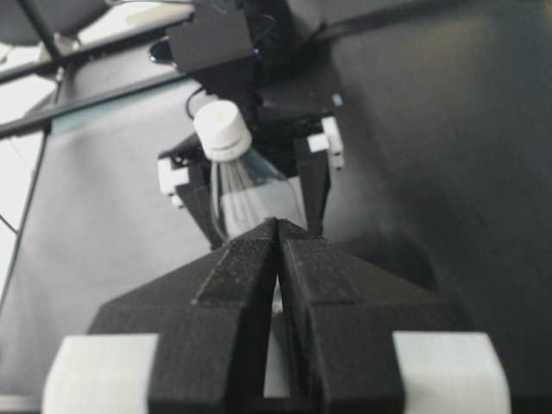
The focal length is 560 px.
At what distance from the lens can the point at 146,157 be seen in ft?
2.286

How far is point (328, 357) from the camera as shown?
7.8 cm

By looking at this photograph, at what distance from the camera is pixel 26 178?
729 mm

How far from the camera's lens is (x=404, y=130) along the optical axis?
61.5 cm

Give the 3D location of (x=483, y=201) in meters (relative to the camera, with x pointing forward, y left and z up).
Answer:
(0.523, -0.197, 0.013)

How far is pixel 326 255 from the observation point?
4.57 inches

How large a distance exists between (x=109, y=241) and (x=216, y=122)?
0.299 metres

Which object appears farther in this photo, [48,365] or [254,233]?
[48,365]

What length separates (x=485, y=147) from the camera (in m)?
0.567

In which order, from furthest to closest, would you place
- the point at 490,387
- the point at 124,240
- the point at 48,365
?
the point at 124,240
the point at 48,365
the point at 490,387

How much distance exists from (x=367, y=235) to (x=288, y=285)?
1.345 ft

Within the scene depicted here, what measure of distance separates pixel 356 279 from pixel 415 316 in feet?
0.061

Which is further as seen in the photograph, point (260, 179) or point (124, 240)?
point (124, 240)

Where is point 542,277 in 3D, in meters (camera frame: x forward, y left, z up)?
(0.456, -0.220, -0.051)

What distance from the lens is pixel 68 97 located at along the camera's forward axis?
0.817 meters

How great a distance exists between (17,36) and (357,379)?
1.429 metres

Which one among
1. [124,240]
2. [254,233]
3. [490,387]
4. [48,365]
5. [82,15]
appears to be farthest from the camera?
[82,15]

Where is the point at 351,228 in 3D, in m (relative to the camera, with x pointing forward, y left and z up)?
(0.542, -0.076, -0.014)

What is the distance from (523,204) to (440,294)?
122mm

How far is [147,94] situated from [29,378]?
1.402ft

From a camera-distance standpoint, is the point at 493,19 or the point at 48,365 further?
the point at 493,19

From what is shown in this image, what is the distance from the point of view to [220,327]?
3.25 inches

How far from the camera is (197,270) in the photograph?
0.352 feet
